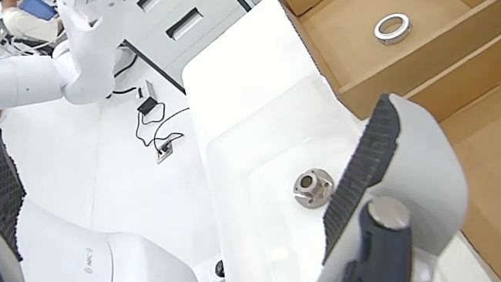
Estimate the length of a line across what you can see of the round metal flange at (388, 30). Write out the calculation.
True span ≈ 5.3 cm
Edge pixels: (376, 37), (409, 20)
Span in the image = sqrt((409 - 376)^2 + (37 - 20)^2) = 37 px
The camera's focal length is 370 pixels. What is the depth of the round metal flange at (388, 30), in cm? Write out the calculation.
Distance = focal length * true span / span in the image = 370 * 5.3 / 37 = 53.0 cm
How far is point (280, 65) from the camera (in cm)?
71.2
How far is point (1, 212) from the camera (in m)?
0.093
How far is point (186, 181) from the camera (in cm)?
200.7
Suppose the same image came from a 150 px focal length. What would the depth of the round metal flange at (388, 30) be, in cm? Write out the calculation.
Distance = focal length * true span / span in the image = 150 * 5.3 / 37 = 21.5 cm
